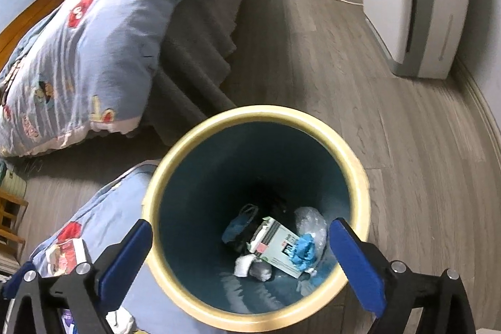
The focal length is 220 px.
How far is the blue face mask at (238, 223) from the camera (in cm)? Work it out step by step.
True span: about 9.1 cm
Edge pixels: (223, 242), (254, 205)
Span in pixels = sqrt((254 - 223)^2 + (242 - 205)^2) = 48 px
Distance = focal length * true span / span in pixels = 220 * 9.1 / 48 = 41.7 cm
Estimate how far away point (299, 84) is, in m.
0.627
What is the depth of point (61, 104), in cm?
42.0
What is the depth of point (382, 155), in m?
0.451
